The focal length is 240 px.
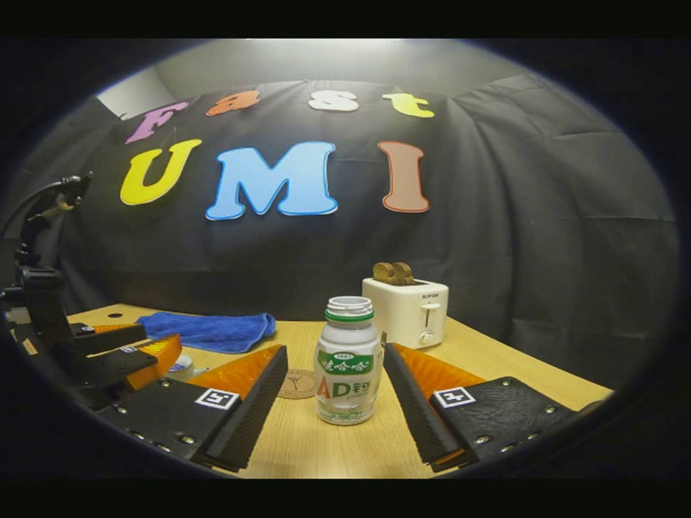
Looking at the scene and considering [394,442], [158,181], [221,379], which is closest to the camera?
[221,379]

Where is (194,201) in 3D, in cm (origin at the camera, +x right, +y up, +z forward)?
(-42.1, 20.3, 56.1)

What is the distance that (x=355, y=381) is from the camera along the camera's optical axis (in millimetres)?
176

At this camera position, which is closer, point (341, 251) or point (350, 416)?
point (350, 416)

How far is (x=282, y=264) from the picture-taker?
58.8cm

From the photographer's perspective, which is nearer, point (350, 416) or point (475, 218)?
point (350, 416)

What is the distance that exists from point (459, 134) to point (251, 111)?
2.311 feet

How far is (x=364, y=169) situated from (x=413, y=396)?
2.074 feet

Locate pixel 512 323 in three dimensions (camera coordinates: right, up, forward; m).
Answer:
(0.568, -0.219, 0.618)

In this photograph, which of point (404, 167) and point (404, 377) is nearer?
point (404, 377)

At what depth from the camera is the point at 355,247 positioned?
610 mm

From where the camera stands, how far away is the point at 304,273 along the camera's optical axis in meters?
0.595

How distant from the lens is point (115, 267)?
20.62 inches

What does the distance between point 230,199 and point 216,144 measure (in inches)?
9.43

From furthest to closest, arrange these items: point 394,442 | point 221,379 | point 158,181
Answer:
point 158,181, point 394,442, point 221,379

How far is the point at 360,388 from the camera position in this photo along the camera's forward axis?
0.178 metres

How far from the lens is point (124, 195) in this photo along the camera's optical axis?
529 millimetres

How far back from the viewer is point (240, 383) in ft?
0.279

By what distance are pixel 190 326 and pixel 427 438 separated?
507mm

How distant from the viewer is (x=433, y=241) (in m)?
0.635

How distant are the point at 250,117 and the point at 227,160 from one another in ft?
0.653

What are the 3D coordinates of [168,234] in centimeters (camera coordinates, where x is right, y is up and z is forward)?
(-51.2, 9.7, 55.3)

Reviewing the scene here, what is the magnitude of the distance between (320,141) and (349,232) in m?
0.313
